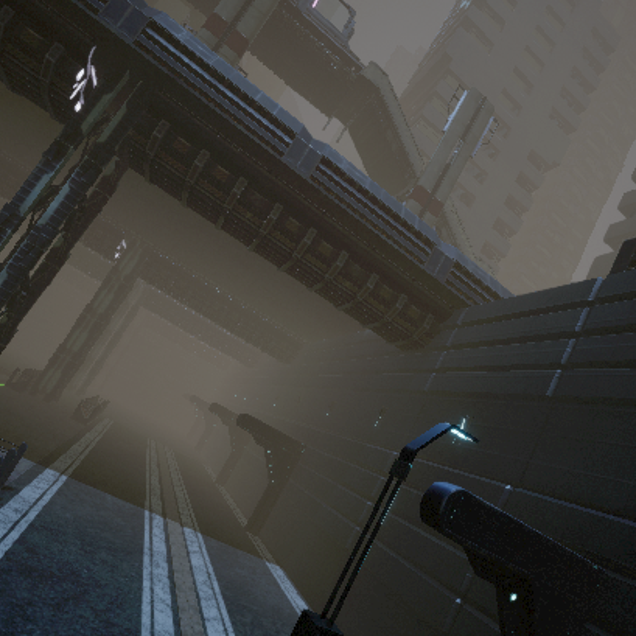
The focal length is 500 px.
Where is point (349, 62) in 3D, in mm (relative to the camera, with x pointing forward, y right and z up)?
(33270, 2180, 15554)

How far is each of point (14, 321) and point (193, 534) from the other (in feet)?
30.7

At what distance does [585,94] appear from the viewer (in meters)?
57.0

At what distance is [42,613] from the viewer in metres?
8.31

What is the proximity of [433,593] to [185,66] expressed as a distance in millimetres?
16493

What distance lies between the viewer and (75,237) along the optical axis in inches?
716

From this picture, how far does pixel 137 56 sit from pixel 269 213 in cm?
543

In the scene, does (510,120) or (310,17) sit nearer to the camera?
(310,17)

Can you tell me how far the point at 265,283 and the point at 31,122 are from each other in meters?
12.7

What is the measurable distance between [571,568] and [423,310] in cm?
1220

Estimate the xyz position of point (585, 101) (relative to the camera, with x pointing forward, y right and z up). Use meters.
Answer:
(56.90, 30.43, 24.07)

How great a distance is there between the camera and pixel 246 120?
16.7 metres

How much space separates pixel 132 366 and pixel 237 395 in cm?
2415

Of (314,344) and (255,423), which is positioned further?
(314,344)

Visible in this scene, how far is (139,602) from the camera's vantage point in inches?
408

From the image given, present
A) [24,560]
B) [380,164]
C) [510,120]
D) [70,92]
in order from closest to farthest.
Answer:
[24,560] → [70,92] → [380,164] → [510,120]

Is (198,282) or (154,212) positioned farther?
(198,282)

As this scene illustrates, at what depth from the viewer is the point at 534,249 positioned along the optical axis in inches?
2989

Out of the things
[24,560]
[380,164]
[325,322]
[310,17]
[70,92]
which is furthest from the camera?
[380,164]

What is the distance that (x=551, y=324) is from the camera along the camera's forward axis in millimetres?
13064

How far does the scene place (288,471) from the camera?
79.0 feet

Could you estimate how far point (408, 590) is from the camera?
1178 centimetres

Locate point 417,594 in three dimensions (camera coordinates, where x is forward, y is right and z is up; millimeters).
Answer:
(11375, 2471, -6882)
